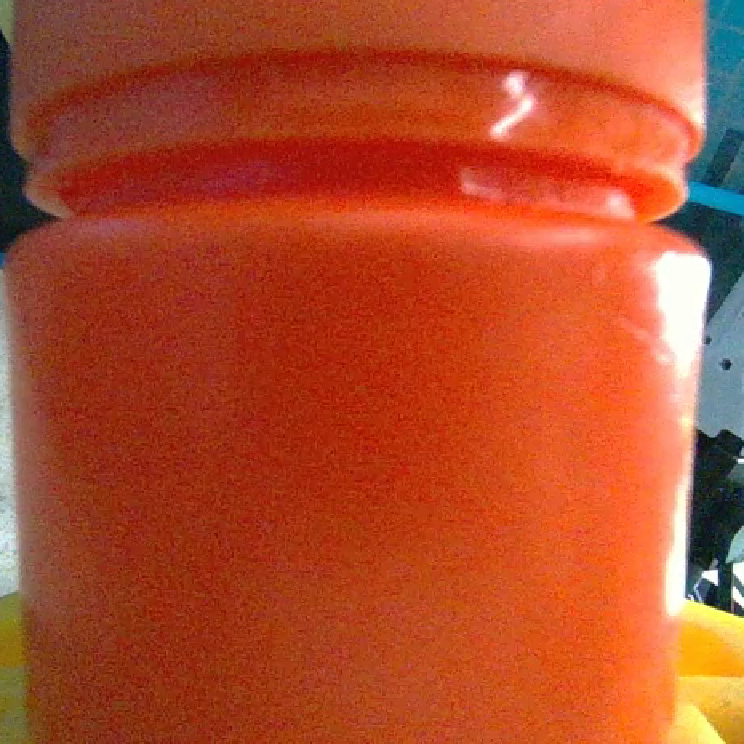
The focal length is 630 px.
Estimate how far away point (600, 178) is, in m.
0.052
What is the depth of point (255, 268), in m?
0.044
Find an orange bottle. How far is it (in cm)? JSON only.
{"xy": [352, 456], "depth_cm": 4.4}
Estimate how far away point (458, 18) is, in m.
0.044
